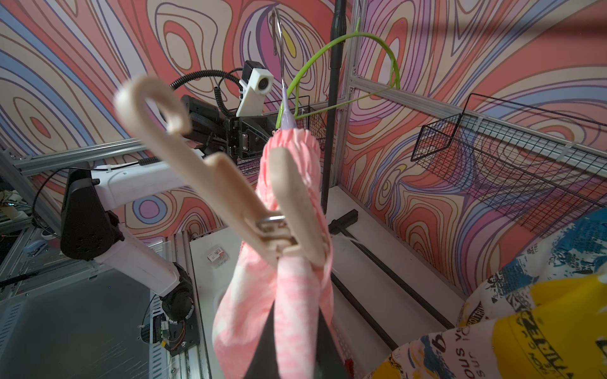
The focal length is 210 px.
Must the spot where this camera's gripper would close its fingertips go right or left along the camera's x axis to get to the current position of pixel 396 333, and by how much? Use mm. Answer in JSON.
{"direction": "right", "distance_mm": 276}

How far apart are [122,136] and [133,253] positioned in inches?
14.01

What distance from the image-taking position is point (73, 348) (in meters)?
0.542

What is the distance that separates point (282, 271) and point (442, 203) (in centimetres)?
75.0

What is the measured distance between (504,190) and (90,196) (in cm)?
84.7

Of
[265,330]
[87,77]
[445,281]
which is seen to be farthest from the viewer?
[445,281]

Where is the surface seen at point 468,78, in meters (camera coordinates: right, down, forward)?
(0.434, -0.256, 0.525)

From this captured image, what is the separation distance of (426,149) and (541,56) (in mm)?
283

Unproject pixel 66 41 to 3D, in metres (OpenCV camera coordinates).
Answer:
(-0.487, -0.297, 0.454)

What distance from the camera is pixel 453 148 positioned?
0.596m

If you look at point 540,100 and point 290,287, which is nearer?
point 290,287

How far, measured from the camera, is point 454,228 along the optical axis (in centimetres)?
64.9

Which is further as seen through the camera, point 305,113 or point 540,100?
point 305,113

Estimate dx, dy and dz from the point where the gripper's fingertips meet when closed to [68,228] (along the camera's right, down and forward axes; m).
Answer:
(-0.332, 0.003, 0.218)

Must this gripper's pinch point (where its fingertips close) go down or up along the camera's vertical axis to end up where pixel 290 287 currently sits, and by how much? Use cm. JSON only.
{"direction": "up", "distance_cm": 1.9}

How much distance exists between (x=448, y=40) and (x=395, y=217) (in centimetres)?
54.1

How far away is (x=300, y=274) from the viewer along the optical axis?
3.00 inches

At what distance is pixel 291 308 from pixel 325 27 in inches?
33.00

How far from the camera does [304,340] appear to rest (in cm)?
6.2

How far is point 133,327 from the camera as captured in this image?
1.900ft

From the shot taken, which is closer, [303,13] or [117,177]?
[117,177]

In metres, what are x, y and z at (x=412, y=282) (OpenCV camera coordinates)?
(0.379, 0.277, 0.676)

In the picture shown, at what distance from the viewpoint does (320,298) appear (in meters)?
0.080

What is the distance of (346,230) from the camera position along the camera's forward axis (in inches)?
31.98

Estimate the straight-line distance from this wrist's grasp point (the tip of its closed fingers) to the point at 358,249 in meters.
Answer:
0.730

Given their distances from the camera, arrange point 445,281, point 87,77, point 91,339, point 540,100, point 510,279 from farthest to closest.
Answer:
point 445,281
point 91,339
point 87,77
point 540,100
point 510,279

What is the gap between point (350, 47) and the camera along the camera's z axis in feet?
2.512
